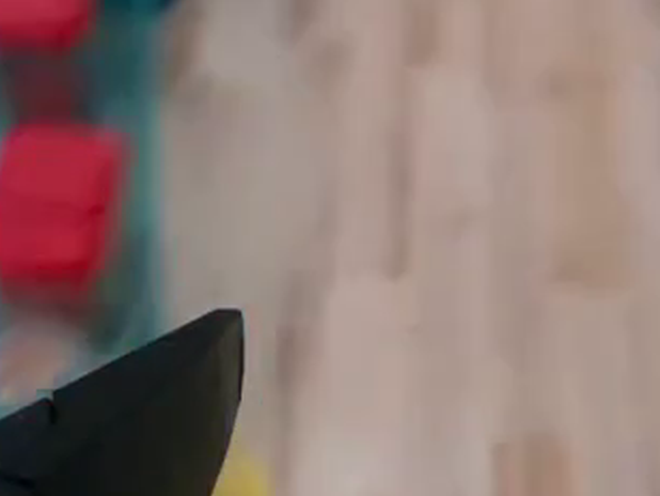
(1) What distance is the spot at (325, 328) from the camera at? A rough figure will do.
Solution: 36cm.
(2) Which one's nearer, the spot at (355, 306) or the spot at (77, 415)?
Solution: The spot at (77, 415).
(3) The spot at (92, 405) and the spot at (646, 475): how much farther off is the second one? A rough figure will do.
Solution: 27cm.
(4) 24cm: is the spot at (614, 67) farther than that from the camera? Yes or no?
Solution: Yes.
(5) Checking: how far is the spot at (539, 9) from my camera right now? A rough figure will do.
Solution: 48cm.
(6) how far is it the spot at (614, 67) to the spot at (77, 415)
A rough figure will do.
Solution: 48cm.
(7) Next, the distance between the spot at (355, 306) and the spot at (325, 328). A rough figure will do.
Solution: 2cm.
